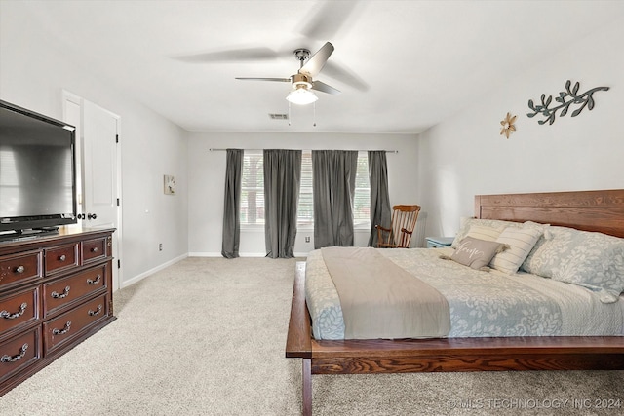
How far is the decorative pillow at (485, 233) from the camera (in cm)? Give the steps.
Edge pixels: (468, 230), (499, 235)
True size ≈ 30.3 cm
Size in pixels = √((499 − 468)² + (235 − 230)²) = 31 px
Focal length ≈ 290 px
Distance from the camera = focal length × true size / size in pixels = 290 × 30.3 / 31 = 283.5 cm
